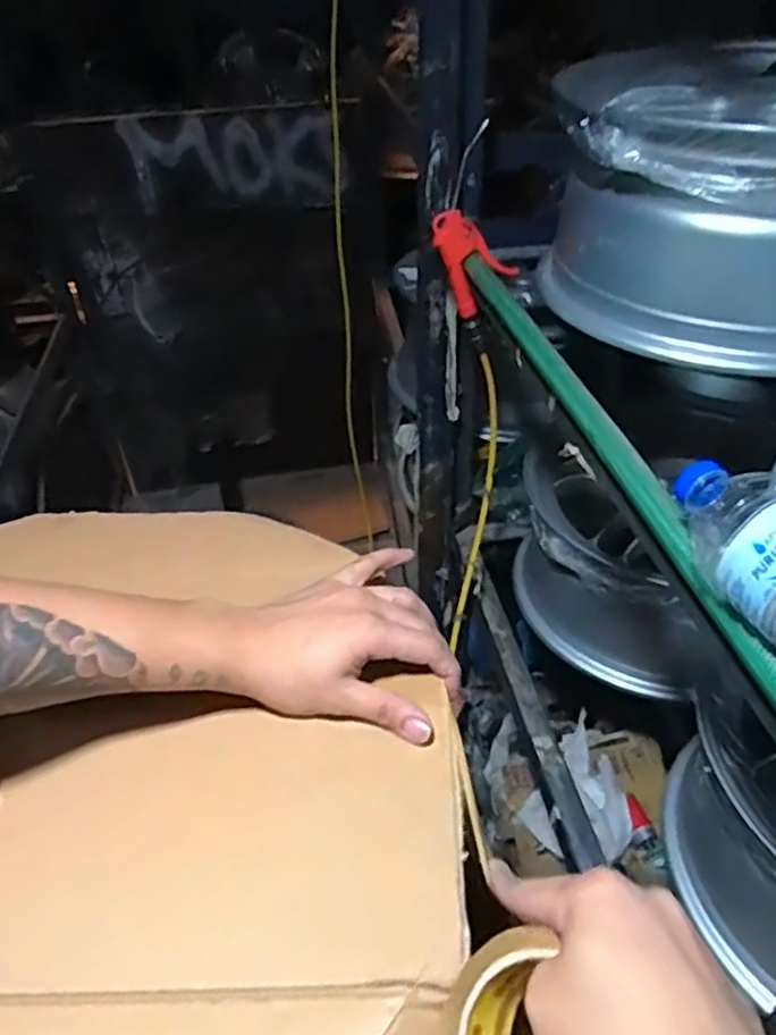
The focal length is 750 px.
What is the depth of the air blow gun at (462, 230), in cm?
93.9
